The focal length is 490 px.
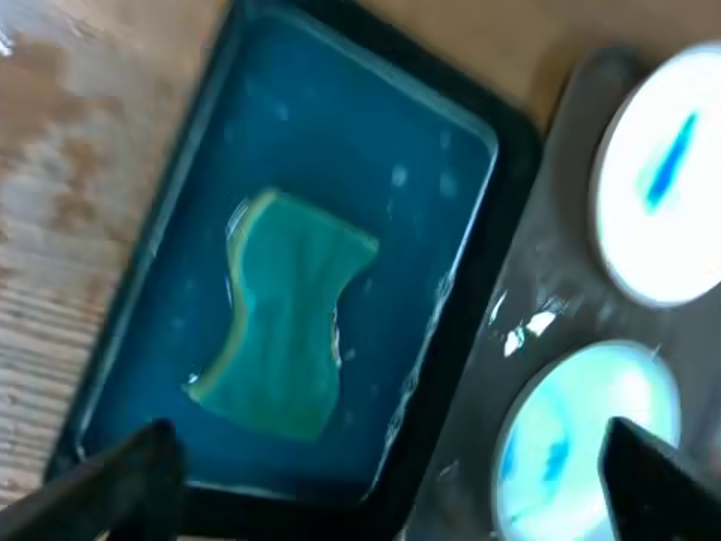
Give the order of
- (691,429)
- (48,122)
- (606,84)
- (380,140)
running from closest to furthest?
(48,122)
(380,140)
(606,84)
(691,429)

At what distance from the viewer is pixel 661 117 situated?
1.141ft

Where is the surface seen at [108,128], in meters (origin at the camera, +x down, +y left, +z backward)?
(-0.067, 0.119, -0.239)

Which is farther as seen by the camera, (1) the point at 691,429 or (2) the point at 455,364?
(1) the point at 691,429

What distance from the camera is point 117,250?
247 millimetres

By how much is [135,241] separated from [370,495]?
8.27 inches

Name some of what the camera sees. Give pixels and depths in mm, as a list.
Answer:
- basin (415, 203): 298 mm
- sponge (280, 334): 255 mm

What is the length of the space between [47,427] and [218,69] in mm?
195

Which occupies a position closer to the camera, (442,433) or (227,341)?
(227,341)

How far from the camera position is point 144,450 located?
0.086 metres

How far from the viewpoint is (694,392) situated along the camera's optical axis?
1.400ft

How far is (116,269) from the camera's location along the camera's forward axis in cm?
24.7

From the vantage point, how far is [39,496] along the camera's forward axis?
0.068 metres

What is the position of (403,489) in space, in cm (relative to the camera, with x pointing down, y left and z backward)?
(14.4, -2.9, -32.0)

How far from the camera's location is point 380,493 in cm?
31.8

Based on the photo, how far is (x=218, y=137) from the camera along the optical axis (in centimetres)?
25.6

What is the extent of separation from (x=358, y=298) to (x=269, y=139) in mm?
103

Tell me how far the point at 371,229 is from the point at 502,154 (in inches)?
3.96
